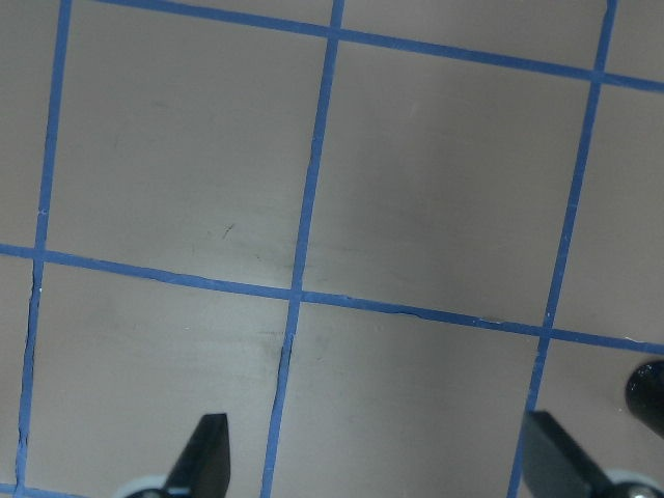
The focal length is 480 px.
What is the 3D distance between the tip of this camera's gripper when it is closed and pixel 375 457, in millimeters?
342

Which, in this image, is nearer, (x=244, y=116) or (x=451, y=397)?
(x=244, y=116)

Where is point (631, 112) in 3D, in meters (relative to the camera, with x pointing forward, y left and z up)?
(0.435, -0.268, 0.123)

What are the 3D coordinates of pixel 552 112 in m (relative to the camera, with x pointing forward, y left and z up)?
(0.435, -0.196, 0.123)

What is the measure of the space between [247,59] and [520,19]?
0.246 m

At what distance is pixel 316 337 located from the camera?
17.94 inches

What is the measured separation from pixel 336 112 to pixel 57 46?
0.839 feet

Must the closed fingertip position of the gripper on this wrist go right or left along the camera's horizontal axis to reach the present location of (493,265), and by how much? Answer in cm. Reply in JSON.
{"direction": "right", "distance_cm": 13.5}

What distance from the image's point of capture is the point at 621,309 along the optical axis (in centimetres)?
45.4

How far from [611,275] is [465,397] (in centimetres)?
18.0

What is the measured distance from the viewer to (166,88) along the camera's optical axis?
0.431m

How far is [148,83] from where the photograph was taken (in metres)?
0.430

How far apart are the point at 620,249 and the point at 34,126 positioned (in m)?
0.551

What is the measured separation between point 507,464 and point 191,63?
482mm

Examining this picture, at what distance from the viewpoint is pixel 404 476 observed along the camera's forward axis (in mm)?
471

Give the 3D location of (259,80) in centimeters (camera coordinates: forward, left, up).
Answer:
(43.0, 6.9, 15.0)

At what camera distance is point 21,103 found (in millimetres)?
431

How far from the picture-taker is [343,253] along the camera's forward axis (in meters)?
0.447

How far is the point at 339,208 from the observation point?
443 mm

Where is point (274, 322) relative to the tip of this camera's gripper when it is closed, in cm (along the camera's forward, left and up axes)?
(29.3, 7.1, -1.2)

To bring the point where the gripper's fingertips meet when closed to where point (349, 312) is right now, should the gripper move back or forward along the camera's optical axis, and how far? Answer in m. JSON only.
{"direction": "forward", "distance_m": 0.293}

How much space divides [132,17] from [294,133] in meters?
0.175

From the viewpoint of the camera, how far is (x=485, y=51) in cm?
42.9

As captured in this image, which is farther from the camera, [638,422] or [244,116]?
[638,422]
